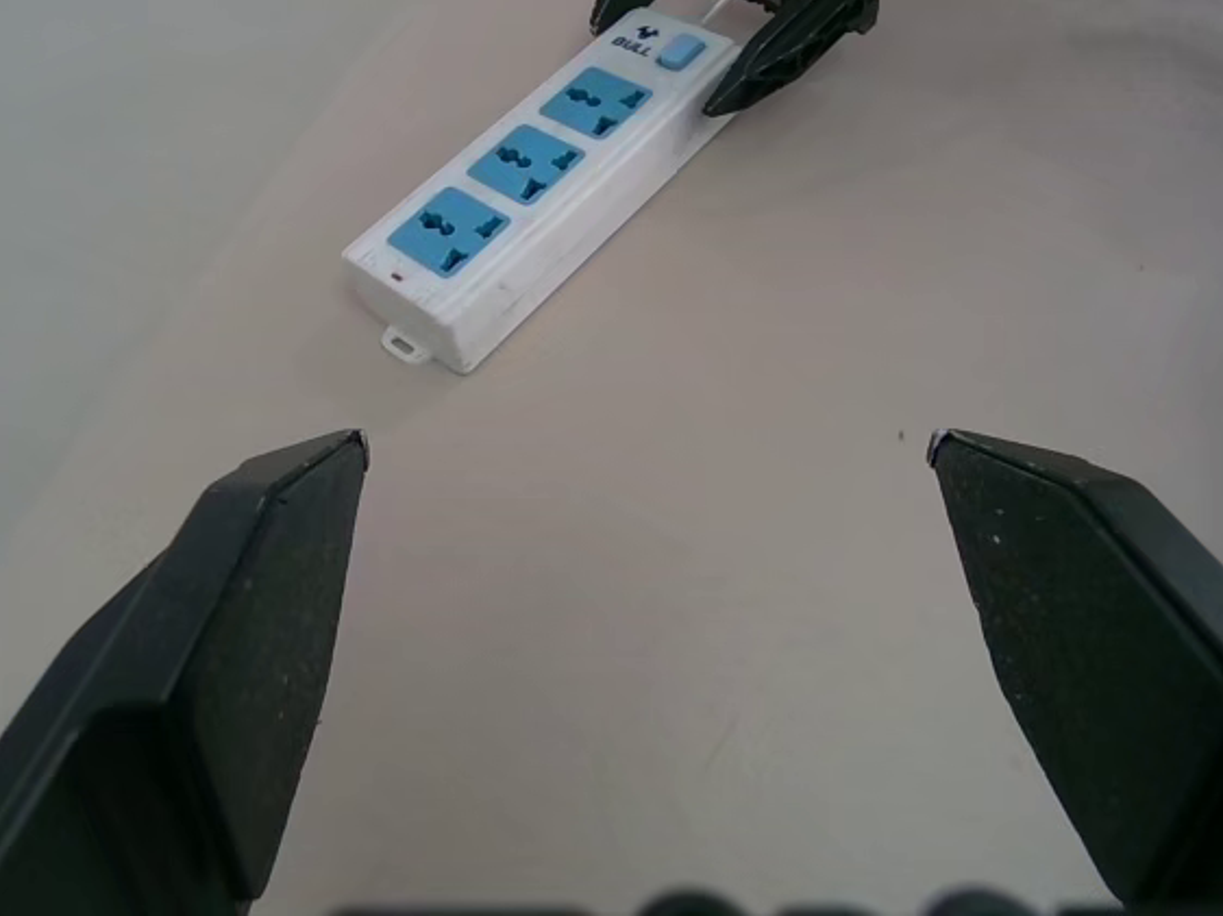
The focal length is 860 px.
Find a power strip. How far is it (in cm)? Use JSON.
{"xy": [466, 257], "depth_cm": 30.1}
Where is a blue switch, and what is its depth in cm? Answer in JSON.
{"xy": [684, 46], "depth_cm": 34.4}
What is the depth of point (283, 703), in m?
0.074
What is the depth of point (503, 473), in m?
0.285
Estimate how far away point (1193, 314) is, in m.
0.283
